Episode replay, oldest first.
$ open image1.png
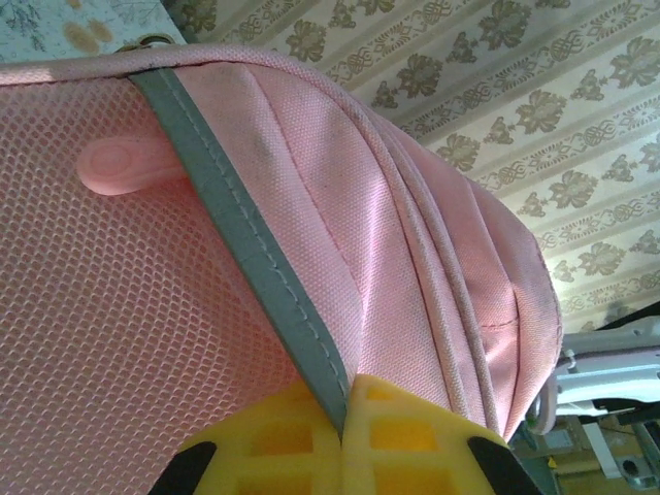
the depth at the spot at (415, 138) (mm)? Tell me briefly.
That's 683 mm.
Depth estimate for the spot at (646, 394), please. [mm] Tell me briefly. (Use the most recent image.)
Maybe 331 mm.
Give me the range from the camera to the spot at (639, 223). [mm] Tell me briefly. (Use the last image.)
Estimated at 657 mm.
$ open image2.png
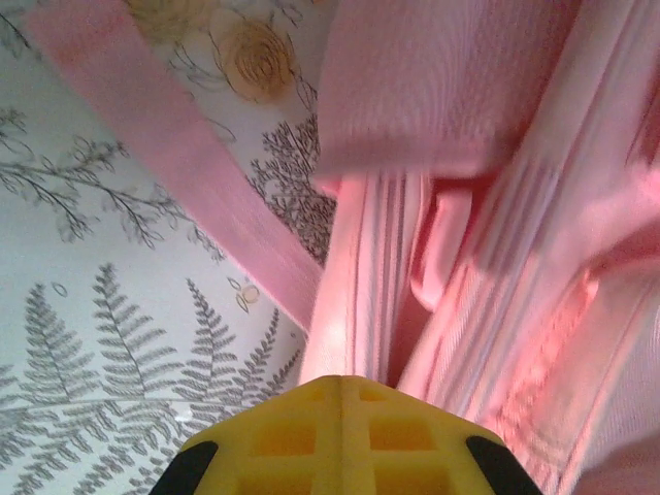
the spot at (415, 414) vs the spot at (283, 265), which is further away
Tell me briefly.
The spot at (283, 265) lies farther out.
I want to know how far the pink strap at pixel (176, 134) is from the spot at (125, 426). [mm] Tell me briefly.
Roughly 112 mm in a straight line.
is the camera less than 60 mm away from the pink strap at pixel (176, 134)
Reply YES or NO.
NO
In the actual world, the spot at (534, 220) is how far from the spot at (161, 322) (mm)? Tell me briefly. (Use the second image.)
Around 131 mm.
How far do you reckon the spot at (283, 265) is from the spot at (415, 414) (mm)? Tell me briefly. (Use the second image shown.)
Estimated: 113 mm.
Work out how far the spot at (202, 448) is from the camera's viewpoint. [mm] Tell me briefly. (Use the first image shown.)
63 mm from the camera.
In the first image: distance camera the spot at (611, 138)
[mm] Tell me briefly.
That's 614 mm.
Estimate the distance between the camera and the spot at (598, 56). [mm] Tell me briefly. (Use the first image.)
Roughly 573 mm.
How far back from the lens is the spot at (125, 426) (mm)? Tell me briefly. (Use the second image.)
153 mm from the camera.
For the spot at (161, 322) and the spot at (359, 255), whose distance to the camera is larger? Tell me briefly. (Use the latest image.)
The spot at (161, 322) lies farther out.
